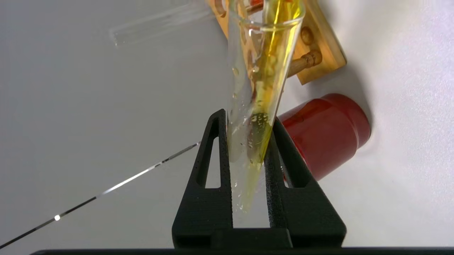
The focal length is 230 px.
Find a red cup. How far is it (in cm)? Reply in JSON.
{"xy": [327, 125], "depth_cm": 22.2}
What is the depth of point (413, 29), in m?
0.164
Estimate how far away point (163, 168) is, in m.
0.396
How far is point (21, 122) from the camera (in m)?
0.352
